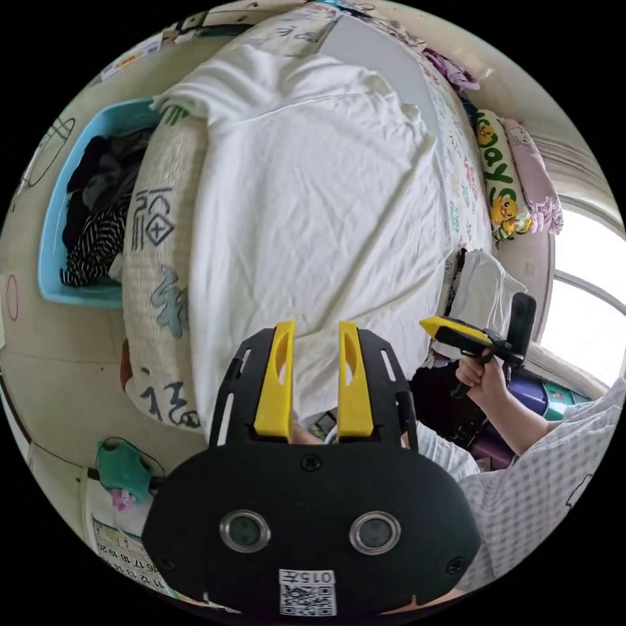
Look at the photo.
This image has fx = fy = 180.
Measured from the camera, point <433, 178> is 340 millimetres away.
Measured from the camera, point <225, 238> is 185 millimetres away.
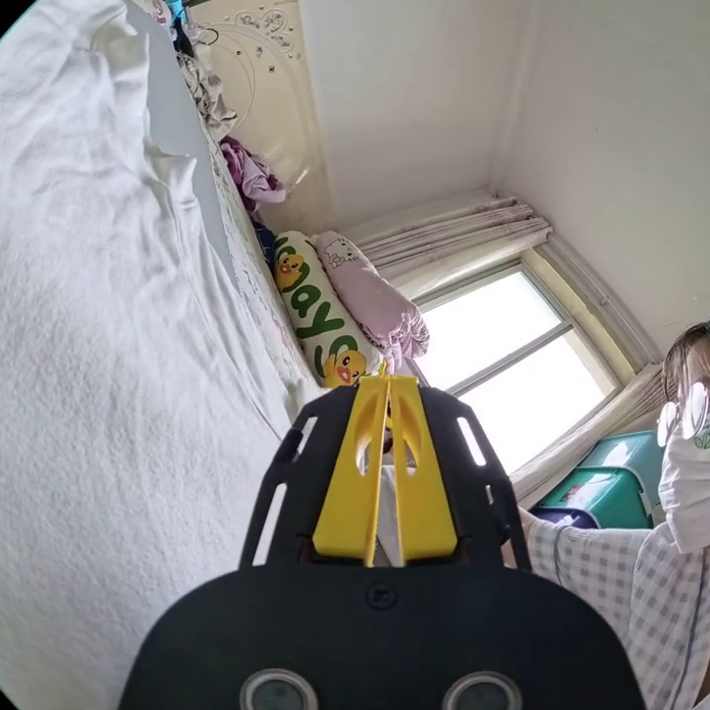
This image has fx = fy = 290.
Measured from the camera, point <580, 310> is 2209 millimetres away.
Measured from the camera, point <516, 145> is 2227 millimetres away.
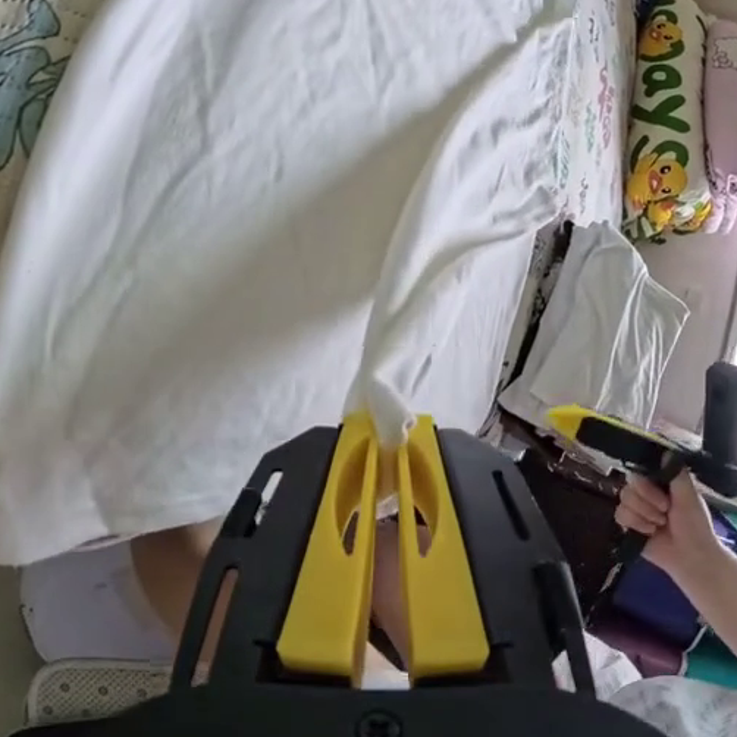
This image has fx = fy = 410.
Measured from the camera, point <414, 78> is 302 millimetres away.
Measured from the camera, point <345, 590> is 69 millimetres away.
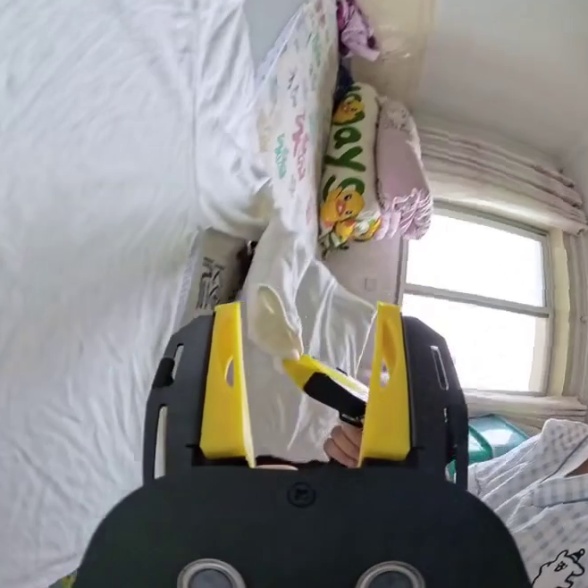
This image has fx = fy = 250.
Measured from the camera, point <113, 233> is 187 millimetres away.
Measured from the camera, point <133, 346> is 227 millimetres away.
